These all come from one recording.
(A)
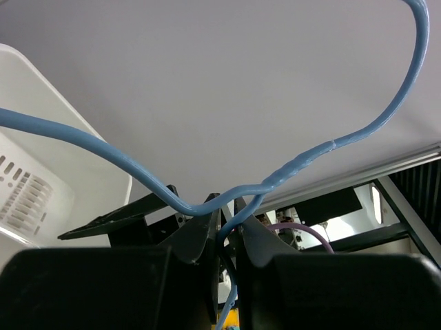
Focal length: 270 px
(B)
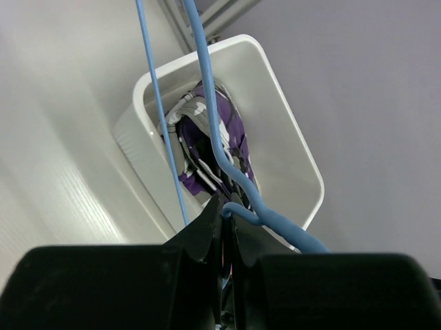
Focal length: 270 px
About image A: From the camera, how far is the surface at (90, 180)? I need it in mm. approximately 628 mm
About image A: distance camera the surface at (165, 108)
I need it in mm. approximately 611 mm
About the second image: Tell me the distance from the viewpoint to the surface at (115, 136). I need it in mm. approximately 432 mm
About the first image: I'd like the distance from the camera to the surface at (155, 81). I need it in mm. approximately 568 mm
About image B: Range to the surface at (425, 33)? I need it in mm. approximately 382 mm
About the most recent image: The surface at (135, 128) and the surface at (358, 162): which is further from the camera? the surface at (358, 162)
